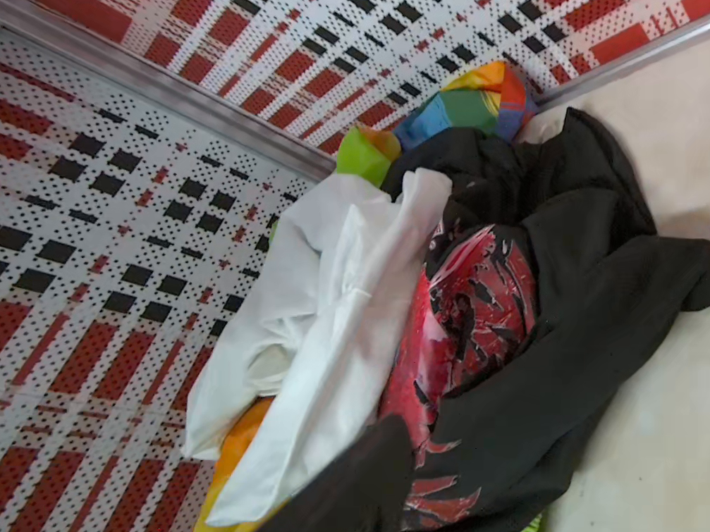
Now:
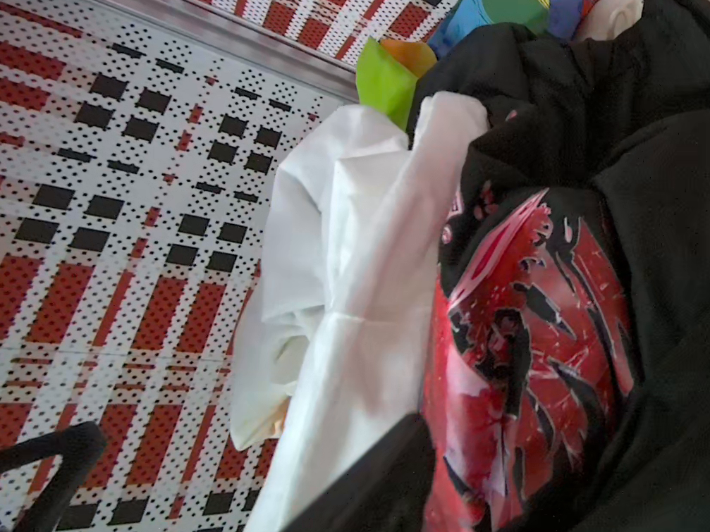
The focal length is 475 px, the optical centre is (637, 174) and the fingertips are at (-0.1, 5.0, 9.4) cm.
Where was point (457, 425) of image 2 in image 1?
[426, 359]
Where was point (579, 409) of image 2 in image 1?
[503, 342]
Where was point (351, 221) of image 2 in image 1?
[358, 243]
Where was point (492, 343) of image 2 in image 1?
[452, 311]
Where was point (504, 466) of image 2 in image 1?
[452, 384]
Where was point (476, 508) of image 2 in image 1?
[430, 412]
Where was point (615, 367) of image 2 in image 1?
[525, 319]
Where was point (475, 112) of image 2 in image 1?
[445, 181]
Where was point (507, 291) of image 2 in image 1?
[464, 282]
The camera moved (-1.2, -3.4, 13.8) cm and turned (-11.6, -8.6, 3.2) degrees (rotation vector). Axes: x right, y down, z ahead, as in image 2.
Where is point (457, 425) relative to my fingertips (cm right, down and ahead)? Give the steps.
Same point in image 1: (426, 359)
Lens distortion: small
Without the rotation = (426, 359) rotated by (11.6, 8.6, -3.2) degrees = (523, 257)
Disparity in y = 257 − 425 = -168 px
Pixels from centre = 257 − 174 = 83 px
Depth = (focal length × move down − pixels from centre × move ahead) ÷ disparity = (475 × (-3.4) − 83 × 13.8) ÷ (-168) = (-1615 − 1145.4) ÷ (-168) = -2760.4 ÷ (-168) = 16.4 cm
Right of the camera ≈ -6.3 cm
Down from the camera ≈ 8.2 cm
Offset = (right, down, depth) − fingertips = (-6.3, 8.2, 16.4) − (-0.1, 5.0, 9.4) = (-6.2, 3.2, 7.0) cm
Between the fingers? no
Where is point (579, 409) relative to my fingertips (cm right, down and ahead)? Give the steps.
Same point in image 1: (503, 342)
Lens distortion: small
Without the rotation = (503, 342) rotated by (11.6, 8.6, -3.2) degrees = (588, 241)
Disparity in y = 241 − 409 = -168 px
Pixels from centre = 241 − 174 = 67 px
Depth = (focal length × move down − pixels from centre × move ahead) ÷ disparity = (475 × (-3.4) − 67 × 13.8) ÷ (-168) = (-1615 − 924.6) ÷ (-168) = -2539.6 ÷ (-168) = 15.1 cm
Right of the camera ≈ -1.9 cm
Down from the camera ≈ 7.0 cm
Offset = (right, down, depth) − fingertips = (-1.9, 7.0, 15.1) − (-0.1, 5.0, 9.4) = (-1.8, 2.0, 5.7) cm
Between the fingers? no
